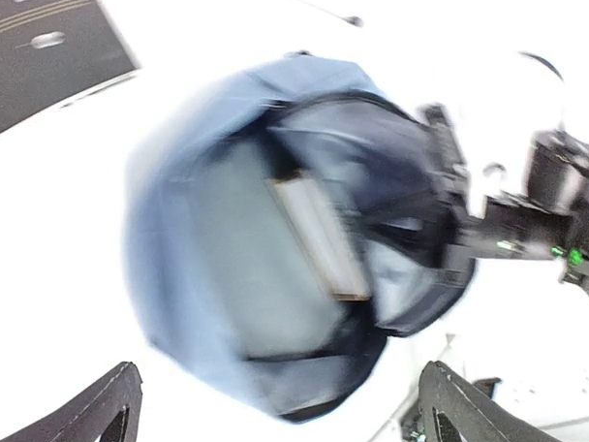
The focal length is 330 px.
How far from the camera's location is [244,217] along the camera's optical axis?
31.8cm

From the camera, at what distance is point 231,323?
289mm

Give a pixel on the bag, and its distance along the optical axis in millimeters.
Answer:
(166, 279), 229 millimeters

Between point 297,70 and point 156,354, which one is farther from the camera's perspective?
point 297,70

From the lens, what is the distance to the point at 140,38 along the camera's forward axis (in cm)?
27.3

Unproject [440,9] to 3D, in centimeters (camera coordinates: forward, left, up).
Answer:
(54.0, -30.5, 43.4)

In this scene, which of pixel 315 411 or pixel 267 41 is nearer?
pixel 315 411

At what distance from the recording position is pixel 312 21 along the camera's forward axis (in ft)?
1.594

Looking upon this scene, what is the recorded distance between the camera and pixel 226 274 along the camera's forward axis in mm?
291

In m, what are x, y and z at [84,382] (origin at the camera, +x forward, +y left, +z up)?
(0.197, 0.160, -0.125)

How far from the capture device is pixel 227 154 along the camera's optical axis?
32.0 cm

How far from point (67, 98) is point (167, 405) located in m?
0.269

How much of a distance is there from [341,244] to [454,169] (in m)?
0.148

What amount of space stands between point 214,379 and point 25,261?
166 millimetres

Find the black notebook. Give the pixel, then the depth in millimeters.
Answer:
(50, 46), 195 millimeters

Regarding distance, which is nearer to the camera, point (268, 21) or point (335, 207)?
point (335, 207)

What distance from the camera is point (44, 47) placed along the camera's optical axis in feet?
0.625

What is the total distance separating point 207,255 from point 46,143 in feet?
0.559

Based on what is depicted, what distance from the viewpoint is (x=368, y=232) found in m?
0.307
